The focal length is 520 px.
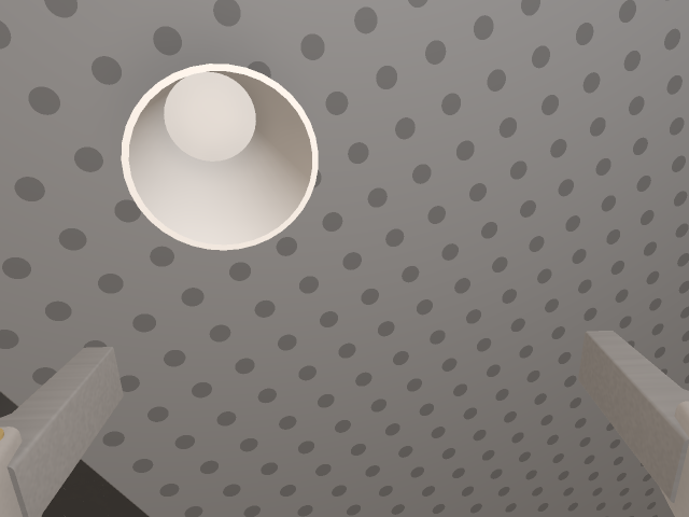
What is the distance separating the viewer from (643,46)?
403 mm

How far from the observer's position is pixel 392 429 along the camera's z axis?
512 mm

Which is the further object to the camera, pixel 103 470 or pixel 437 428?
pixel 437 428

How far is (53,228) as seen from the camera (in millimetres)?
339

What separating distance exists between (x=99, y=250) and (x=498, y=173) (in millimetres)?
303

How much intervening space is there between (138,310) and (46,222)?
85 millimetres

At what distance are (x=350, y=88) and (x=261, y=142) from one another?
0.075m

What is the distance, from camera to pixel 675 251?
1.703ft

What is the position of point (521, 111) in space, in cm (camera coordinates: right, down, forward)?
(13.8, -11.5, 39.7)

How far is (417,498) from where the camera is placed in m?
0.573

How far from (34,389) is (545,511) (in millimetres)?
609

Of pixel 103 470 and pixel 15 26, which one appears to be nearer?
pixel 15 26

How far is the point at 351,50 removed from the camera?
34.1 centimetres

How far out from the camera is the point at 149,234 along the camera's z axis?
1.174ft

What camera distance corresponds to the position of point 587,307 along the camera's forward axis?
20.37 inches

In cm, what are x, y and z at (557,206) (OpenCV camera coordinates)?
(18.8, -4.6, 44.8)
